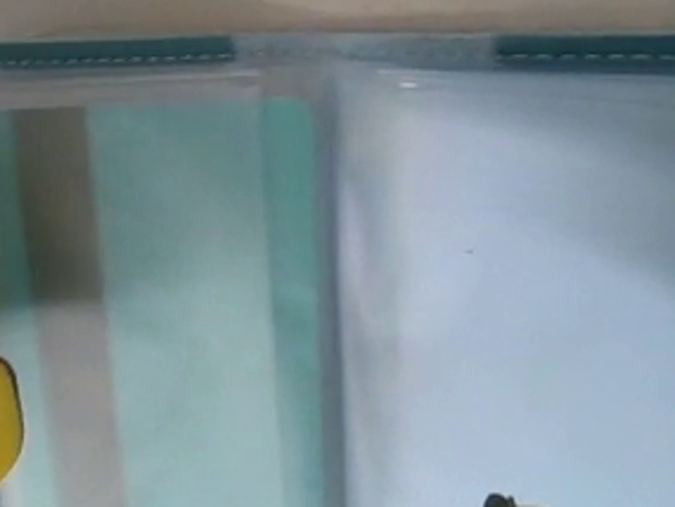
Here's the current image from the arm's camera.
Relative to the camera, the teal-green credit card at [190, 347] sits at a depth of 151 millimetres.
The picture puts the surface at [370, 105] at a depth of 135 millimetres.
The surface at [635, 472] is at a depth of 137 millimetres.
